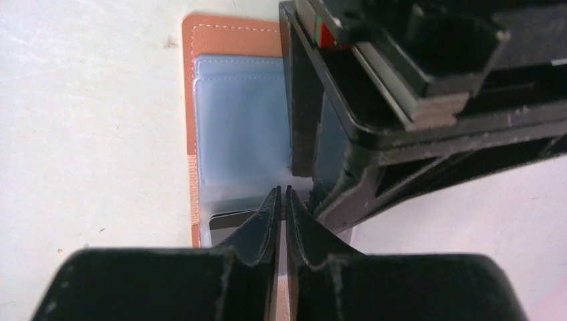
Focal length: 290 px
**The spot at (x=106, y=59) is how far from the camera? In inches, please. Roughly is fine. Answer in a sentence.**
The distance between the camera and the spot at (x=106, y=59) comes out to 4 in.

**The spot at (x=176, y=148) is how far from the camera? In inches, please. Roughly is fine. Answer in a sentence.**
The distance between the camera and the spot at (x=176, y=148) comes out to 5 in.

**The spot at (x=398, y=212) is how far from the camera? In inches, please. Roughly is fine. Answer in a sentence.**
The distance between the camera and the spot at (x=398, y=212) comes out to 8 in.

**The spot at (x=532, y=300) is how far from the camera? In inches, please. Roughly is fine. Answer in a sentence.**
The distance between the camera and the spot at (x=532, y=300) comes out to 19 in.

